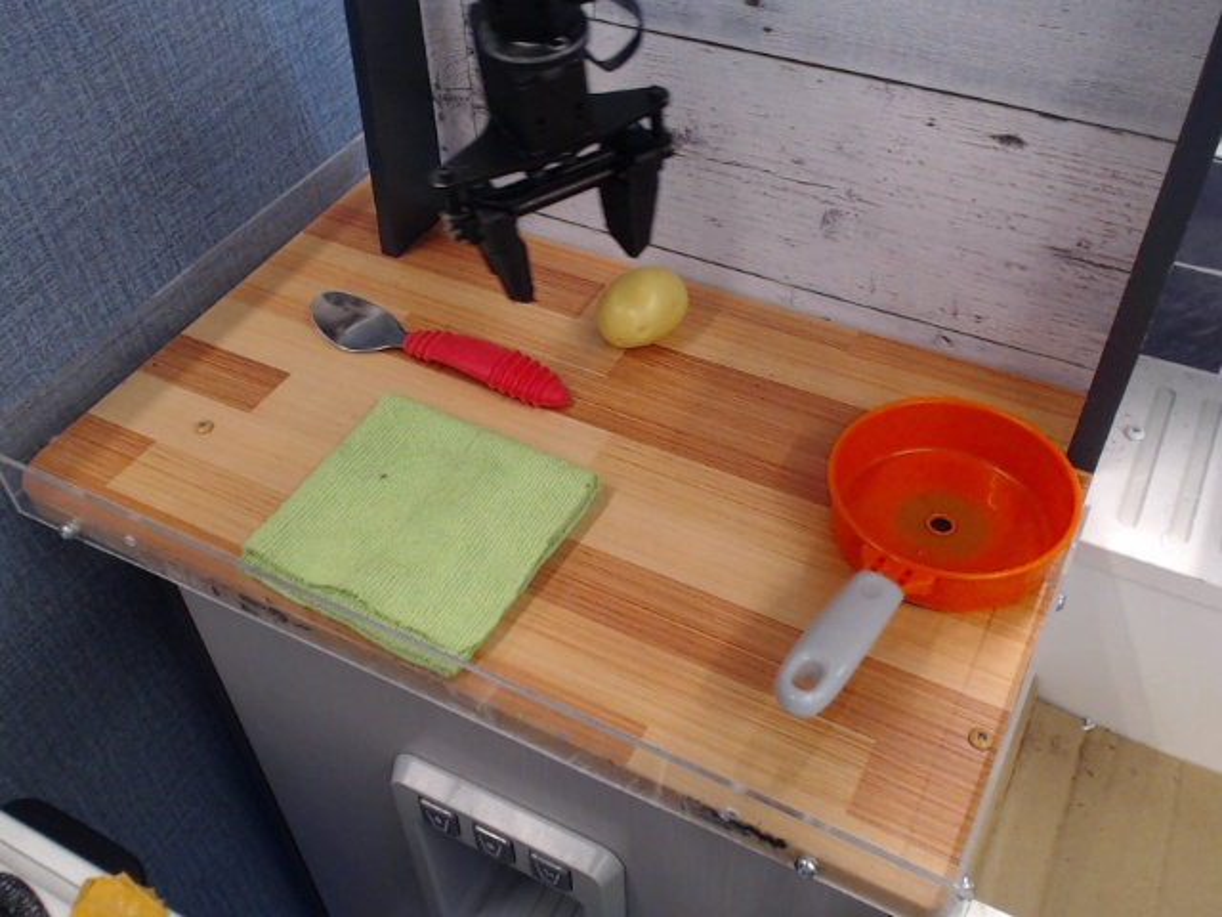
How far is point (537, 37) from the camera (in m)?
0.414
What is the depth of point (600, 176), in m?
0.477
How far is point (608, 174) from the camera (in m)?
0.478
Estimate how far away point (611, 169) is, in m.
0.477
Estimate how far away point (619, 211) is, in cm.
50.0
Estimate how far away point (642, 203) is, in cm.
48.5
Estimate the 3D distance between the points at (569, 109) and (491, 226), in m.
0.054
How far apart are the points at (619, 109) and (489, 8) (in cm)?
7.4
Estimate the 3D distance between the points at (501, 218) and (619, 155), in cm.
5.9
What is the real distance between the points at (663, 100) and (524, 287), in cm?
9.4
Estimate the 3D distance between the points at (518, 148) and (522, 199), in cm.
2.1
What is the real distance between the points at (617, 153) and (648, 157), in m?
0.014
